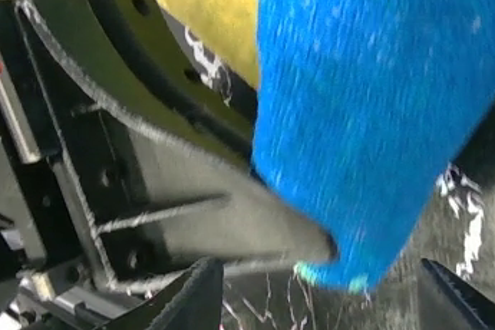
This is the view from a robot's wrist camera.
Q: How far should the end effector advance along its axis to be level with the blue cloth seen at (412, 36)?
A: around 3.1 cm
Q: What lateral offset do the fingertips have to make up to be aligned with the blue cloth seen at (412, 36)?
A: 2.2 cm right
